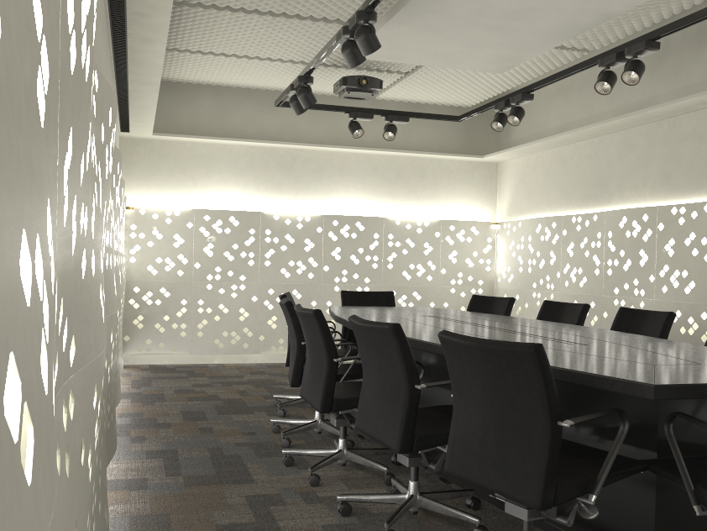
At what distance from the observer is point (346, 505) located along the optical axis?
110 inches

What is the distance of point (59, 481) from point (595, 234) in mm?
5442

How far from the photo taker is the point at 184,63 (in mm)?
5842

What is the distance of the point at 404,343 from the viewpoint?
252cm

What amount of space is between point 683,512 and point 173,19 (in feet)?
13.4

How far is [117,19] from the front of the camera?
335cm

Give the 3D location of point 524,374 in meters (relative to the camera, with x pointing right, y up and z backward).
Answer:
(0.46, -0.29, -2.00)

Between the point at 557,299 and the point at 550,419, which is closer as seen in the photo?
the point at 550,419

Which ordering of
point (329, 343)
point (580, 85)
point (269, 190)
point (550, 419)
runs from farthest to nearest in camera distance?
point (269, 190)
point (580, 85)
point (329, 343)
point (550, 419)

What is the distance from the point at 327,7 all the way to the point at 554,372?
3034mm

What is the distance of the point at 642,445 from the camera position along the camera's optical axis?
2.35m

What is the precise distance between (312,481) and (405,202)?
14.9 feet

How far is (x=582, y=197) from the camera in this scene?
6.20 meters

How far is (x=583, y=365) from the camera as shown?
2.30m

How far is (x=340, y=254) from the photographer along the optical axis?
7.03 m

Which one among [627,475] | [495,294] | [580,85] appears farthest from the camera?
[495,294]

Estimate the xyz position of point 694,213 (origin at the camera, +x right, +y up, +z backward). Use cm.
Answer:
(226, 34, -496)

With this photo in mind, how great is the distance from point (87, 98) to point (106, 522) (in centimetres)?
145

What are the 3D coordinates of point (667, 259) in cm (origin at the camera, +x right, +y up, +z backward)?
(214, 4, -509)

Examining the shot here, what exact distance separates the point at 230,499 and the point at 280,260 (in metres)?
4.04

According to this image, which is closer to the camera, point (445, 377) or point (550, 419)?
point (550, 419)

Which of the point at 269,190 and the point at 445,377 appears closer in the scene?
the point at 445,377

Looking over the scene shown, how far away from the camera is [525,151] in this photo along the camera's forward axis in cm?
686
